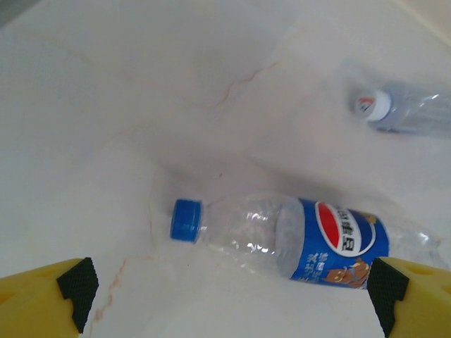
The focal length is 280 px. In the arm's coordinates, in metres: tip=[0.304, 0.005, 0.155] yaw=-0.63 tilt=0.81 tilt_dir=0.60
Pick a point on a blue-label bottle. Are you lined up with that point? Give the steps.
Blue-label bottle: pixel (282, 236)
Spot straight below the gripper: (173, 261)
Error right in the picture: about 0.084 m
Error up in the picture: about 0.019 m
Picture right, in the arm's axes = (cos(yaw), sin(yaw)) = (cos(-0.63), sin(-0.63)) = (0.808, -0.589)
Picture up, in the arm's axes = (-sin(yaw), cos(yaw)) = (0.589, 0.808)
Move = error right * picture right + error up * picture up = 0.084 * (0.808, -0.589) + 0.019 * (0.589, 0.808) = (0.079, -0.034) m
Target = tip + move = (0.304, 0.005) + (0.079, -0.034) = (0.383, -0.029) m
Distance to move = sqrt(0.079^2 + (-0.034)^2) = 0.086 m
Lined up (within 0.02 m)? 0.086 >= 0.02, so no
